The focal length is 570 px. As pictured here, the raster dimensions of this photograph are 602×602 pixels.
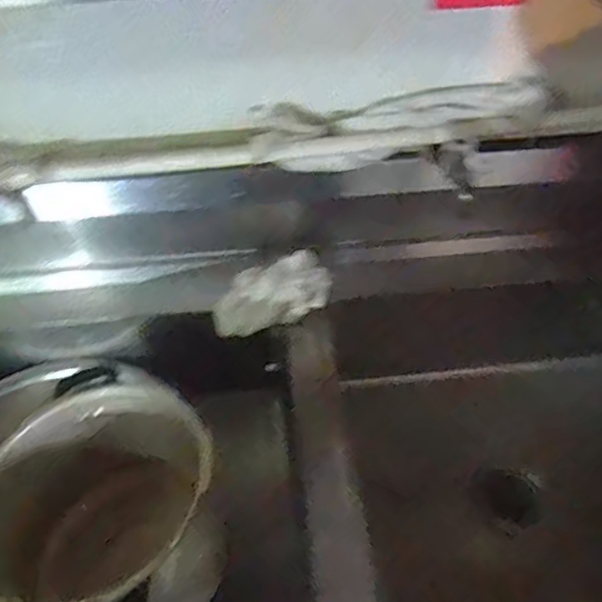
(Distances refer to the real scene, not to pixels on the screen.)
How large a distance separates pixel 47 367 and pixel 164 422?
0.26 meters

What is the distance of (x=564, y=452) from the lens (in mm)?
862

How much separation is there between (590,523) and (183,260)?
0.68 meters

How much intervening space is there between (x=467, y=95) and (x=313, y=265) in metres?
0.27

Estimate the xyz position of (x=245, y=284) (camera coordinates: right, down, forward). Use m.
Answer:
(-0.070, -0.021, 0.689)

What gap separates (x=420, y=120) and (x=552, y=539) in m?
0.62

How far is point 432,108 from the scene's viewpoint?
0.65 meters

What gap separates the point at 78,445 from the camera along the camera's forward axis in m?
0.55

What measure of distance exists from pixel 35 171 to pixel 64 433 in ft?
0.93

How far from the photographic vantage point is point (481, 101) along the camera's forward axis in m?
0.65

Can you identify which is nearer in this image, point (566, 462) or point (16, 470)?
point (16, 470)

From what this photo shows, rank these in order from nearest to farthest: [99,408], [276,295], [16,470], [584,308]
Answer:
1. [16,470]
2. [99,408]
3. [276,295]
4. [584,308]

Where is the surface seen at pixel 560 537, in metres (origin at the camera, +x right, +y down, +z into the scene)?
(0.368, 0.336, 0.828)

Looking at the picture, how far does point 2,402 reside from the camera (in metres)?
0.74

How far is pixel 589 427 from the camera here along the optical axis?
841 mm

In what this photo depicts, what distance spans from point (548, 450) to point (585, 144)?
1.473ft

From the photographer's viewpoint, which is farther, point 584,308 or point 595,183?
point 584,308

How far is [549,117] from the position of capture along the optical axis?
0.66m

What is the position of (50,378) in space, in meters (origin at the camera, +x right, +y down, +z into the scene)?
(-0.350, 0.108, 0.771)

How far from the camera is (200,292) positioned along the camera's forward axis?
836 mm

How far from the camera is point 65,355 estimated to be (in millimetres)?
764

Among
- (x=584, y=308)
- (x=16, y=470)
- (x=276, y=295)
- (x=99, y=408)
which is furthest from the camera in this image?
(x=584, y=308)

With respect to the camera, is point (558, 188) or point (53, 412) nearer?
point (53, 412)
